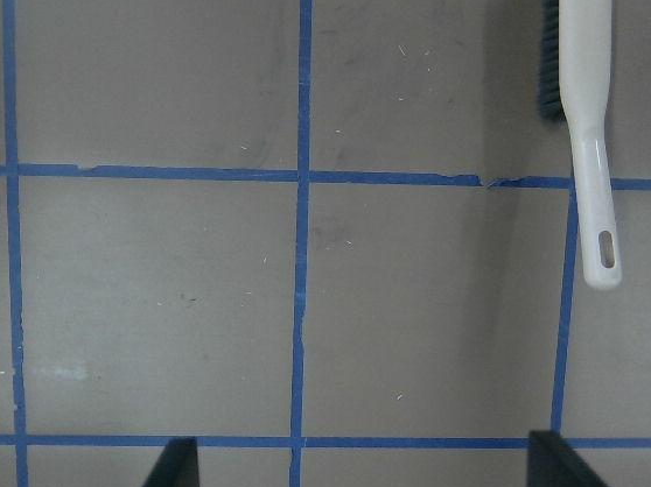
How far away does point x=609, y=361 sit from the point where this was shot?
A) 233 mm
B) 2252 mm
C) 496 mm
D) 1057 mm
C) 496 mm

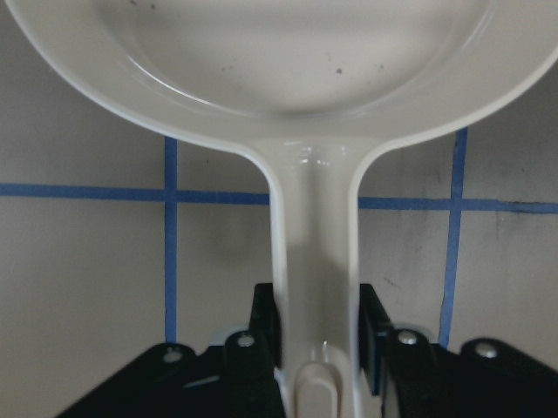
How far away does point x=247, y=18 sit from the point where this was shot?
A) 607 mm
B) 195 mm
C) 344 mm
B) 195 mm

